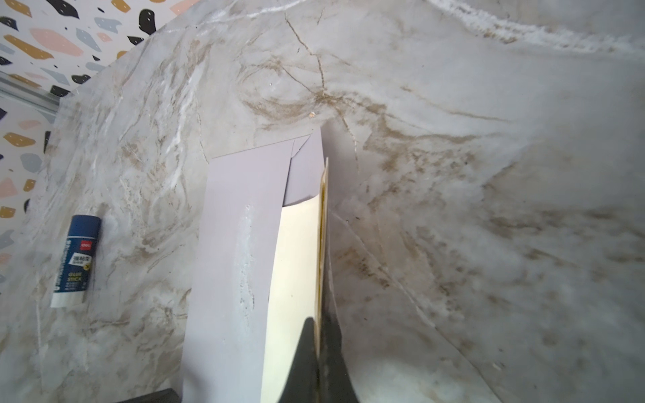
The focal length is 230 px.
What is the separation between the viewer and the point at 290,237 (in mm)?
156

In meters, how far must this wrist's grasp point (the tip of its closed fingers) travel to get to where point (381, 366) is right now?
0.051

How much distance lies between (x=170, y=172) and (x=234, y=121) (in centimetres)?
9.6

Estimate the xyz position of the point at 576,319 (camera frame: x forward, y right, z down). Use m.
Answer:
(0.090, 0.103, 0.045)

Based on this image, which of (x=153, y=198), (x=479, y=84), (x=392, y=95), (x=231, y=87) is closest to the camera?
(x=479, y=84)

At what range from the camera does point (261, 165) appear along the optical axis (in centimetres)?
18.6

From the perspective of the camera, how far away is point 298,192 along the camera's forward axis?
162 mm

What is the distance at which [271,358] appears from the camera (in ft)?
0.472

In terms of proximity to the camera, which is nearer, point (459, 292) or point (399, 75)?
point (459, 292)

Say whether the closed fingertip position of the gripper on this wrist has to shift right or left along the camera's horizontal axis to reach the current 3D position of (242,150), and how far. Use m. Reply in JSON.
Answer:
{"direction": "left", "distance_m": 0.065}

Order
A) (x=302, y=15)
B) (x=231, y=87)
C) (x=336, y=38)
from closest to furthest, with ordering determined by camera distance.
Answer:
(x=336, y=38) < (x=302, y=15) < (x=231, y=87)

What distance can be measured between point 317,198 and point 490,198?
0.311 ft

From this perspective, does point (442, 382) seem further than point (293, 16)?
No

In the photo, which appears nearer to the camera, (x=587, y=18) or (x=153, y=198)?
(x=587, y=18)

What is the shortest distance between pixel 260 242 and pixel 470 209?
0.439 ft

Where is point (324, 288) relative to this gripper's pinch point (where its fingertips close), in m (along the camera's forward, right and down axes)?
(0.045, 0.006, 0.001)

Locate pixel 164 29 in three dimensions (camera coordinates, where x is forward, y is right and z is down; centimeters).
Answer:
(33.7, -22.8, -23.7)

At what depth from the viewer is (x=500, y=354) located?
98 millimetres

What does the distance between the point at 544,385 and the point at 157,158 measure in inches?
13.57

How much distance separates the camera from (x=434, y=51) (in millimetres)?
141

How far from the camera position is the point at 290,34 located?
0.205 m

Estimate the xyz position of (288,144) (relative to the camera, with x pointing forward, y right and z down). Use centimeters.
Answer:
(17.8, -2.3, -4.0)

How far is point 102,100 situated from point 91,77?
14.9 centimetres

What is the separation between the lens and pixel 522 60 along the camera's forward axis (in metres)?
0.118

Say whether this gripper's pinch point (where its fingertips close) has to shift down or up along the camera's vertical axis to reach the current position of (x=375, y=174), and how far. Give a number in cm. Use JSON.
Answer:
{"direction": "up", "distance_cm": 6.5}

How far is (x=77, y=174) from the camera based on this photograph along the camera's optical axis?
1.198ft

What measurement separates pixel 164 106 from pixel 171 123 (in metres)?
0.036
